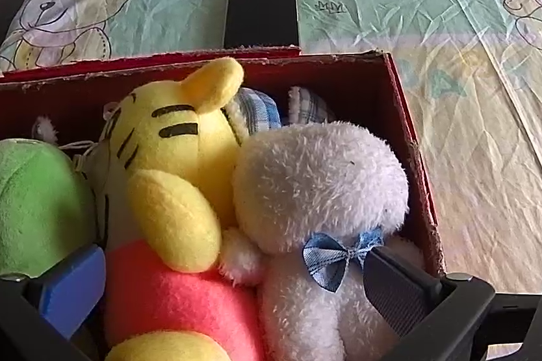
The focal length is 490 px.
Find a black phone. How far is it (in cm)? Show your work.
Location: (260, 10)
Endpoints: (226, 15), (296, 13)
Apparent span = sqrt((296 - 226)**2 + (15 - 13)**2) = 70 px
Actual span ~ 7.2 cm
Distance from the camera = focal length * actual span / apparent span = 490 * 7.2 / 70 = 50.4 cm
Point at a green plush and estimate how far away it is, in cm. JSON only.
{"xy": [22, 204], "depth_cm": 19.1}
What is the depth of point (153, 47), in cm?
48.2
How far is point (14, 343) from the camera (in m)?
0.066
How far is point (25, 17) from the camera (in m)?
0.542
